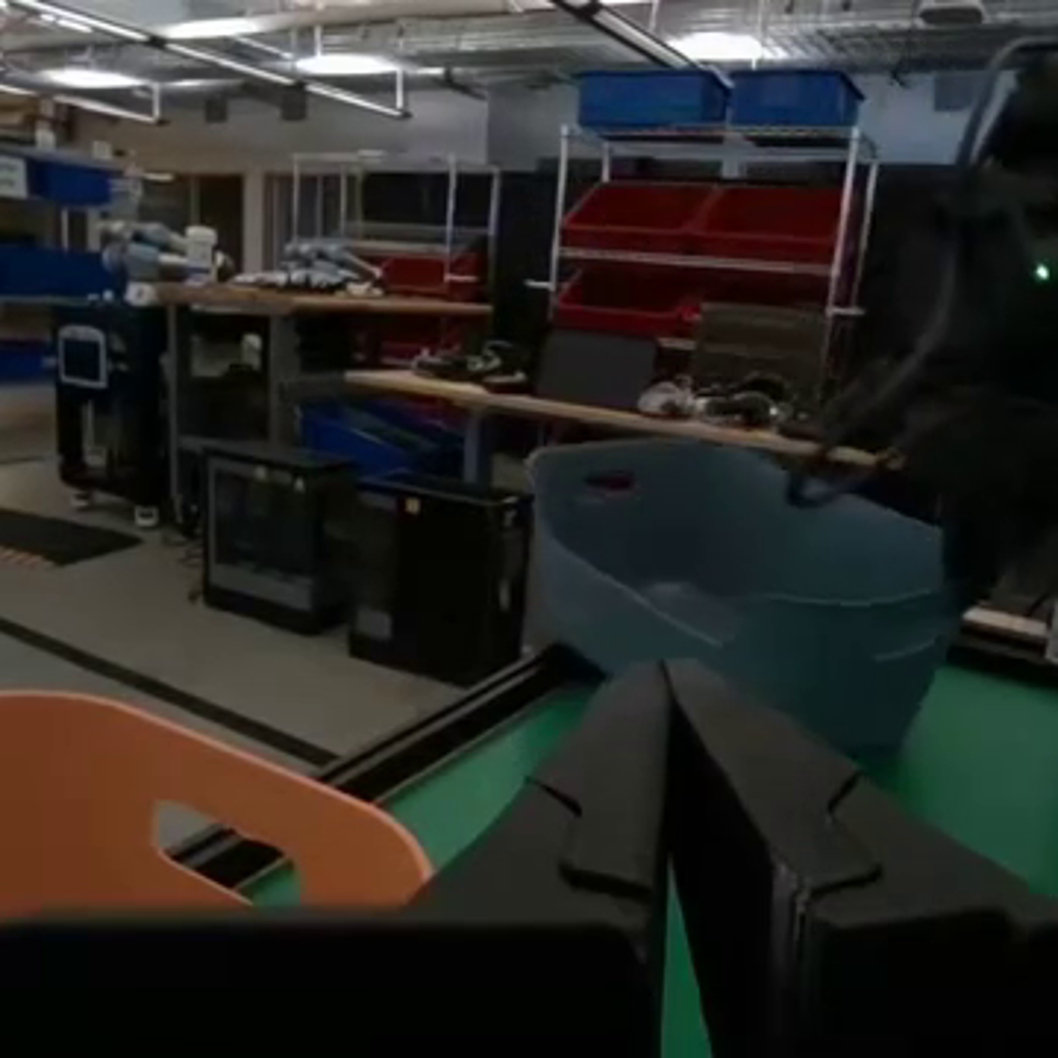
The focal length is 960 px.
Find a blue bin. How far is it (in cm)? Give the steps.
Pixel: (627, 98)
Edges: (580, 99), (727, 99)
Span in the image = 727 - 580 = 147 px
Actual span ≈ 55.2 cm
Depth = focal length × actual span / span in the image = 960 × 55.2 / 147 = 360.5 cm
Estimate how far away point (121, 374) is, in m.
3.617
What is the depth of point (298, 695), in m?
2.531
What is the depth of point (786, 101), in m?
3.437
